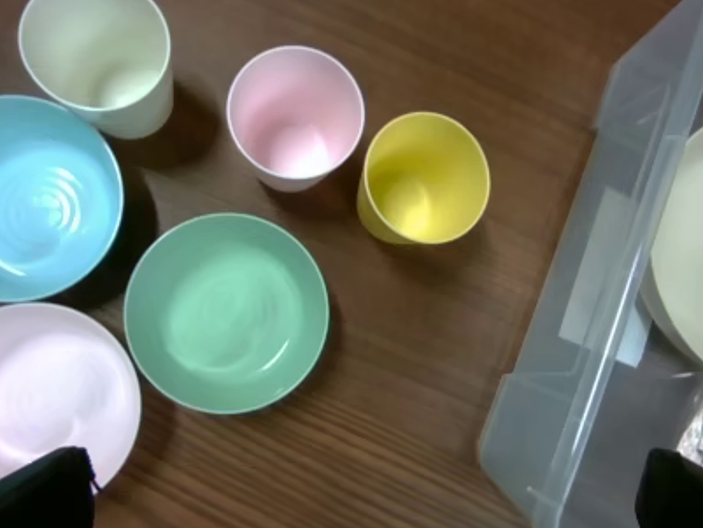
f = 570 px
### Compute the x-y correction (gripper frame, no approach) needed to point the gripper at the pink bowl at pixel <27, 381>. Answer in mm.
213 left, then 143 down

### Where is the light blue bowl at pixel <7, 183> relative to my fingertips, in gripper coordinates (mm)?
230 left, then 34 down, then 278 forward

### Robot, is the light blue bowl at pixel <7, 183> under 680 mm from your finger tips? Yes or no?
yes

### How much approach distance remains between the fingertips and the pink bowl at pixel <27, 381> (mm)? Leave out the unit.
217

